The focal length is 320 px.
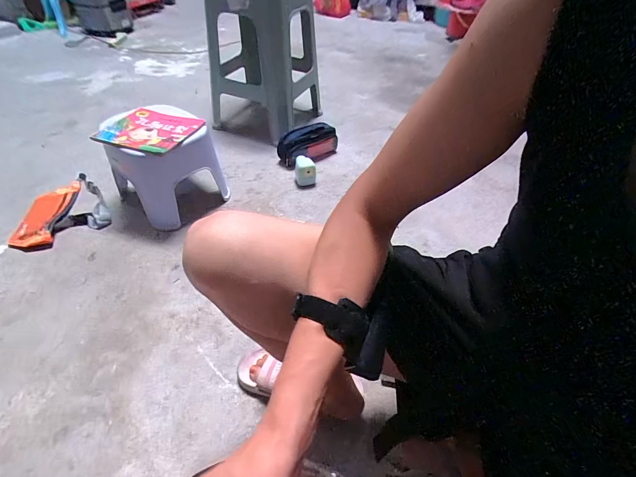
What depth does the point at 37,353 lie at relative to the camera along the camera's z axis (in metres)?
0.66

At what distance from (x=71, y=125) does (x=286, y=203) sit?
1088 millimetres

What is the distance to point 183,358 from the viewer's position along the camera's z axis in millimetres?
661

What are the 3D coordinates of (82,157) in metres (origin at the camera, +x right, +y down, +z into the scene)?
(-0.881, -0.305, 1.208)

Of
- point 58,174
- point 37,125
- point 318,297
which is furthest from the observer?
point 37,125

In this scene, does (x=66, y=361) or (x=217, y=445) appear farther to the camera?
(x=66, y=361)

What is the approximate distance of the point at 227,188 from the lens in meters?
1.03

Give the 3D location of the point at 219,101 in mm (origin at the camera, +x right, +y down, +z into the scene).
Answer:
(-384, -539, 1264)

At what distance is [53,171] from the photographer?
1.17 meters

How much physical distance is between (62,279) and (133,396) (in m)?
0.39

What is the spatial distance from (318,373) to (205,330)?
0.52 m

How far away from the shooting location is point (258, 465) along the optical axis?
21.8cm

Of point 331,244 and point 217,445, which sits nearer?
point 331,244

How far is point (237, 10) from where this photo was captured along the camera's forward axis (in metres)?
1.07

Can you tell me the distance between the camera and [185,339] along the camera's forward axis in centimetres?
69.1

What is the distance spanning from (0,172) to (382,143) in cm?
137.2

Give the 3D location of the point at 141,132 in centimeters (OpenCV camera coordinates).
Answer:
(-45.3, -27.2, 82.8)

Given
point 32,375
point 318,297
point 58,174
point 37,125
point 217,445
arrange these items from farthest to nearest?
point 37,125 → point 58,174 → point 32,375 → point 217,445 → point 318,297

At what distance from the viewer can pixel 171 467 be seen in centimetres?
53.6

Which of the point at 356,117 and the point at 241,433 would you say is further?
the point at 356,117

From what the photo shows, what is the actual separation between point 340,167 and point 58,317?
88.7 centimetres

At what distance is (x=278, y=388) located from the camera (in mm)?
251
